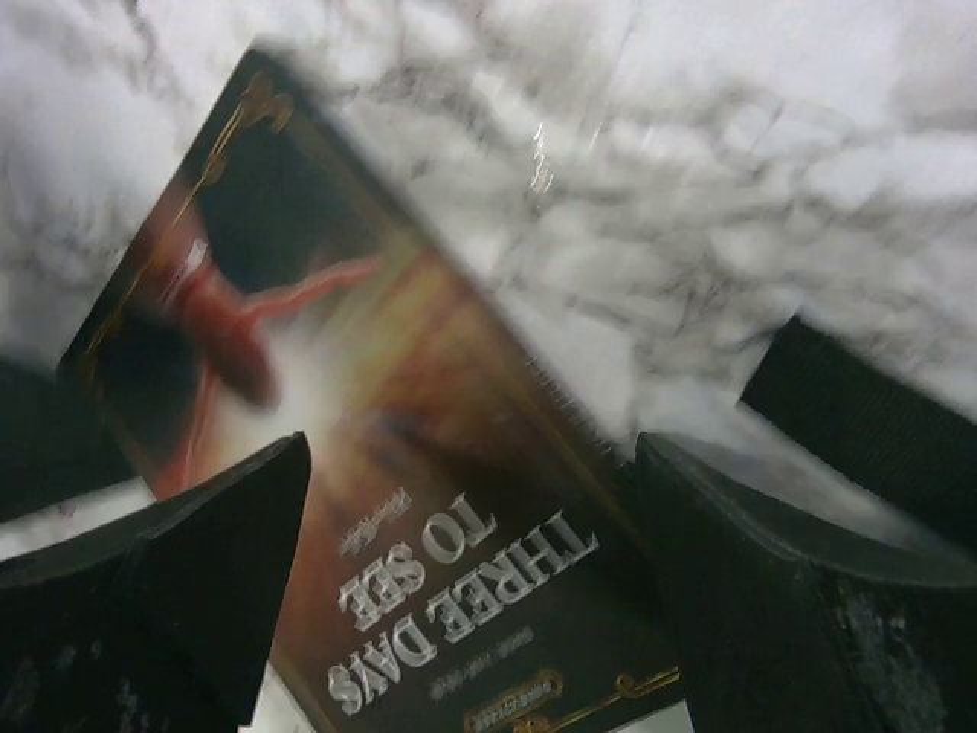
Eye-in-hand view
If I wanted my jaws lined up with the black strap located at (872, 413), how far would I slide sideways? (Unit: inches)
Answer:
Roughly 3.4 in right for the black strap located at (872, 413).
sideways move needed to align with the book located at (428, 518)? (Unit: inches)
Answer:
That's 0.5 in left.
